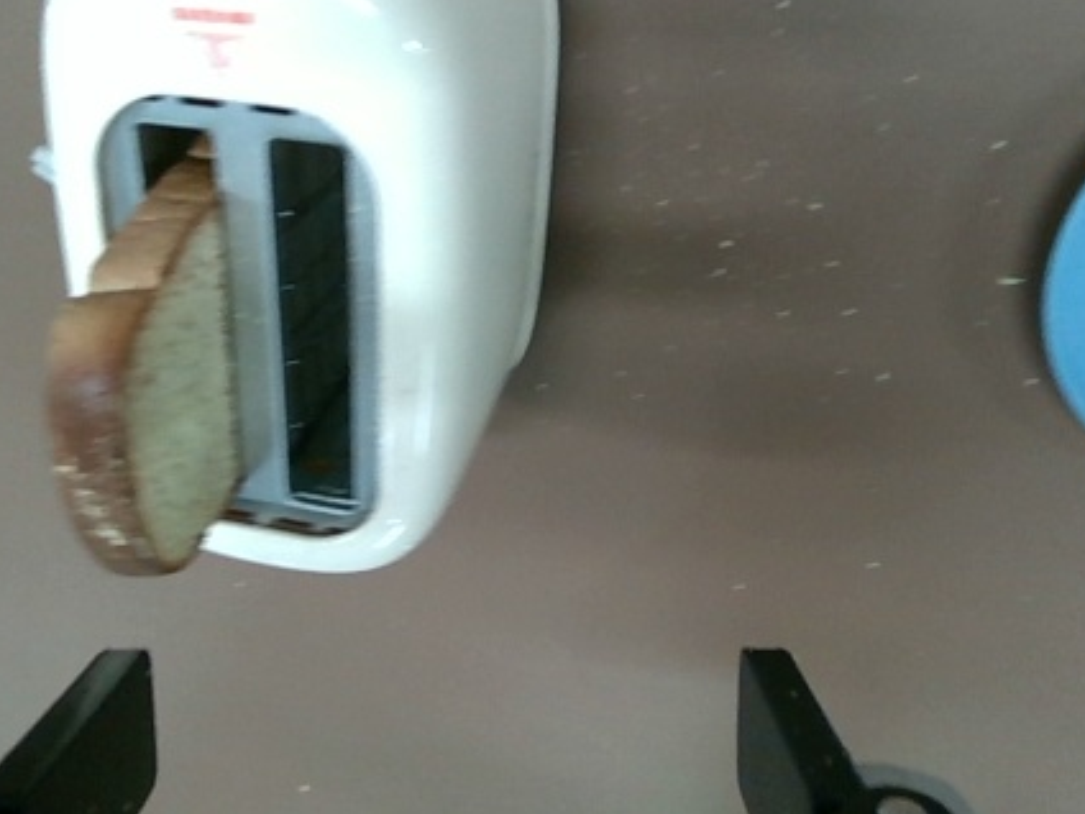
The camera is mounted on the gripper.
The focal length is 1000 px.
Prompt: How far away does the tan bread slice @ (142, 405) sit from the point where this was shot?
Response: roughly 25.9 centimeters

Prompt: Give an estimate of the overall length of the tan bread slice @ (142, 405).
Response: roughly 9.9 centimeters

